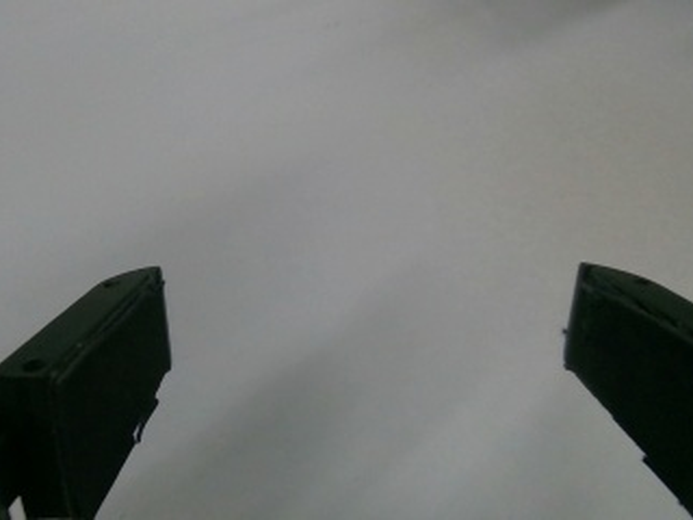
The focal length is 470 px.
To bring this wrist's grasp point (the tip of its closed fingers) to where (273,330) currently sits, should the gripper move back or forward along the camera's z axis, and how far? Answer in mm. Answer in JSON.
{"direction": "forward", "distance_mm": 46}

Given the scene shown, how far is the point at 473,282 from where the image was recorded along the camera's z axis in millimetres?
181

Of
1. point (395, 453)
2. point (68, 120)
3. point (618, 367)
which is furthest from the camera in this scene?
point (68, 120)

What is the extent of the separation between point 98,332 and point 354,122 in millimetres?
180

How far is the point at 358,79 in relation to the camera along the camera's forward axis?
0.810ft

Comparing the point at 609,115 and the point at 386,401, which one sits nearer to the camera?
the point at 386,401

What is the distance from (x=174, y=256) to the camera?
0.562 feet

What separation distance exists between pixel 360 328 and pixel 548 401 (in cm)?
6.6

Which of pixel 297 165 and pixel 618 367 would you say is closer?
pixel 618 367

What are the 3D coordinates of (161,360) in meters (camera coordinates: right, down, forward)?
(-0.035, 0.019, 0.088)

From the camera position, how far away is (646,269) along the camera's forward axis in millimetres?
194

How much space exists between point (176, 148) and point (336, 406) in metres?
0.132

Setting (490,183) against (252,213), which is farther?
(490,183)

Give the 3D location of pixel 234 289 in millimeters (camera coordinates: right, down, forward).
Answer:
(-40, 10, 167)

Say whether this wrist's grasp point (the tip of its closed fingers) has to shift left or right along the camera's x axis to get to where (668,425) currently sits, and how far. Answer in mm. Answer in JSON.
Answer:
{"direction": "right", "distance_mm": 46}

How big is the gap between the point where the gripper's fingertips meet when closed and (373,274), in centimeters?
6.4

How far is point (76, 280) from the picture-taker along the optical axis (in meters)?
0.161

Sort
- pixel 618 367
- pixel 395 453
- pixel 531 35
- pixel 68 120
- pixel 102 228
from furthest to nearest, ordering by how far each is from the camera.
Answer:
1. pixel 531 35
2. pixel 68 120
3. pixel 102 228
4. pixel 395 453
5. pixel 618 367

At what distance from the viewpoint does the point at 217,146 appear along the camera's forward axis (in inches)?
8.13

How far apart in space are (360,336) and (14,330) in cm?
11.5

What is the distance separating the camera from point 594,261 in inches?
7.62

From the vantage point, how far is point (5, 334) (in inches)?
5.77

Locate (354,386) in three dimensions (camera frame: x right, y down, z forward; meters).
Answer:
(0.002, 0.041, 0.152)

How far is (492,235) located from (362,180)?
2.31 inches

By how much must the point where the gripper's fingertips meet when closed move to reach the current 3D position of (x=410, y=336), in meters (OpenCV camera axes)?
(0.019, 0.019, 0.051)

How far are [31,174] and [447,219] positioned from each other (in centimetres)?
17.2

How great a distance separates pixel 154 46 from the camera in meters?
0.243
